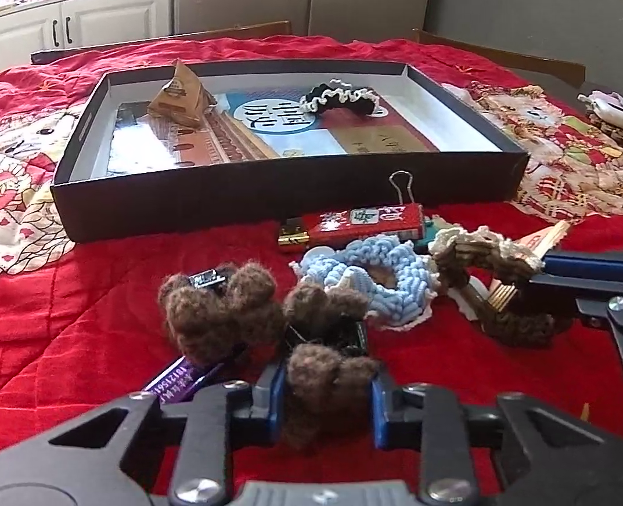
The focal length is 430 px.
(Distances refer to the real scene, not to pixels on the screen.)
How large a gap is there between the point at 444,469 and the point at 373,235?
17.2 centimetres

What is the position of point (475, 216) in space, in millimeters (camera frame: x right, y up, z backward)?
(115, 26, -288)

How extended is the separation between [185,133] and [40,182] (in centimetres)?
12.6

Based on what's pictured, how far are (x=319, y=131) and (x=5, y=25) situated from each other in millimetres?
1738

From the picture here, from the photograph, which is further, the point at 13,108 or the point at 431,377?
the point at 13,108

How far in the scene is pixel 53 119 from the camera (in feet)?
1.207

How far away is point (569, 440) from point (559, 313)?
0.110 m

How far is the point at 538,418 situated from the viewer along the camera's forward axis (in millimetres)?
84

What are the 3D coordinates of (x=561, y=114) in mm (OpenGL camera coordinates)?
(335, 190, -492)

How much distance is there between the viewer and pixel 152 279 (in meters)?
0.219

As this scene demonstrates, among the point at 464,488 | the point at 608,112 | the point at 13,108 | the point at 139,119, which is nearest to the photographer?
the point at 464,488

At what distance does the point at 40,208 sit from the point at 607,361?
0.369 metres

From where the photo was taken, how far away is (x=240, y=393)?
0.109 m

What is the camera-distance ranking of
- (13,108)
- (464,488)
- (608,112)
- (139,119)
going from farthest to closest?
(608,112), (13,108), (139,119), (464,488)

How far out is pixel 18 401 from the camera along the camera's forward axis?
0.153 metres

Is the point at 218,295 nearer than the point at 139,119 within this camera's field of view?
Yes

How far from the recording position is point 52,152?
31.6 cm

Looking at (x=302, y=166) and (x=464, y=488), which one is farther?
(x=302, y=166)

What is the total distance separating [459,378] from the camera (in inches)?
7.24

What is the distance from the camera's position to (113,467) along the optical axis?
62 millimetres

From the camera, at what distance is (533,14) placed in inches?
41.56

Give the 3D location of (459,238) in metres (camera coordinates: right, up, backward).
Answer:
(0.069, 0.007, -0.194)

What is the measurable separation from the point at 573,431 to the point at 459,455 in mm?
30
